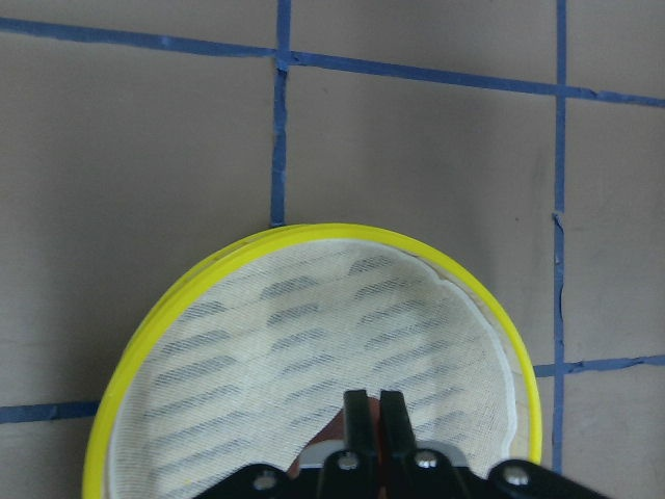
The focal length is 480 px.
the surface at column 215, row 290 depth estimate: 241 millimetres
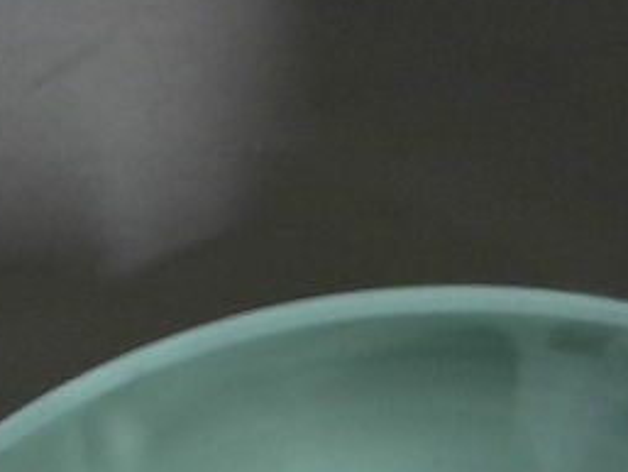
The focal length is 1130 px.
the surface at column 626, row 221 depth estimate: 169 millimetres
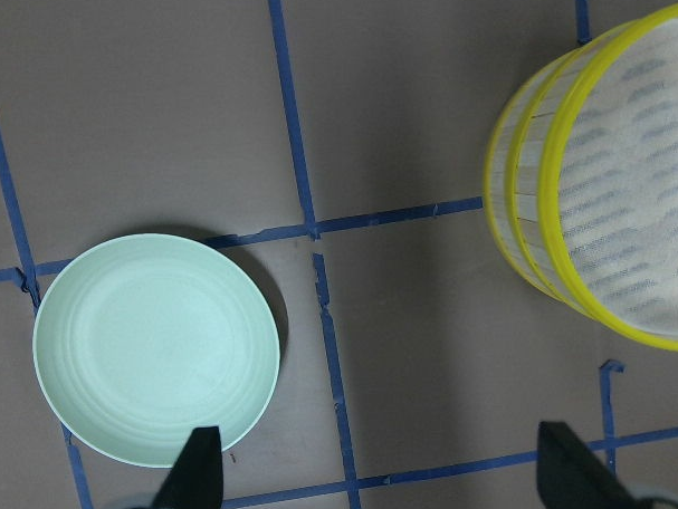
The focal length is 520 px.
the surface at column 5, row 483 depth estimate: 466 millimetres
